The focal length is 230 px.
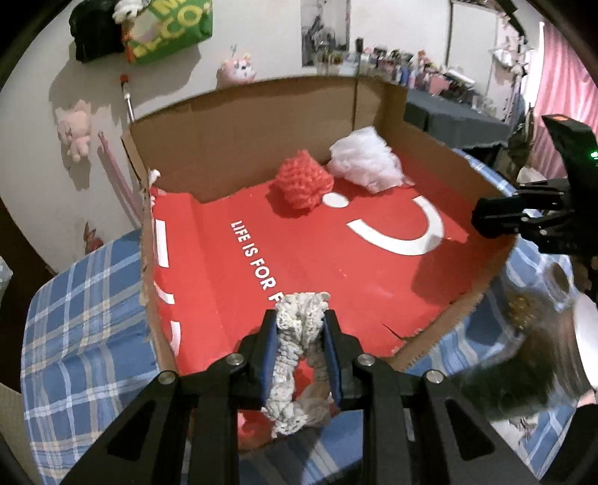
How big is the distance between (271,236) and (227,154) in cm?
11.4

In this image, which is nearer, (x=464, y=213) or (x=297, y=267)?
(x=297, y=267)

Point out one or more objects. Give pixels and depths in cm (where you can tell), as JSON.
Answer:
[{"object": "checked table", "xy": [86, 299]}, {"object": "cream scrunchie", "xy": [295, 358], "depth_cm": 11.0}, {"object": "box", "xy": [239, 123], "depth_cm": 21.9}]

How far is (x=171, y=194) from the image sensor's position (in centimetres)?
23.0

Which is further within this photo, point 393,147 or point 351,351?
point 393,147

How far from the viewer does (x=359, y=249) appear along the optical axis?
0.222m

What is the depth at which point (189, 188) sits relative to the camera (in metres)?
0.244

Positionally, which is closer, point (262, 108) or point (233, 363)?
point (233, 363)

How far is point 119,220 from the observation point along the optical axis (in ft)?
3.042

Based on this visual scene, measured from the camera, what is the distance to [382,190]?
0.905 feet

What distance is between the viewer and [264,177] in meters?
0.291

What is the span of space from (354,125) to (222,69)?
0.828 m

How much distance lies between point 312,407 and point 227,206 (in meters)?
0.244

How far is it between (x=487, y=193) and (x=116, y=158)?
4.053ft

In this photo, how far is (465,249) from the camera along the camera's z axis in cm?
22.1

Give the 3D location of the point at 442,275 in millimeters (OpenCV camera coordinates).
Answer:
(145, 17, 200)

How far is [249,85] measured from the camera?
0.189m

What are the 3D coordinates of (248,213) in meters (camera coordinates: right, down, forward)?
(-0.059, -0.053, 0.259)
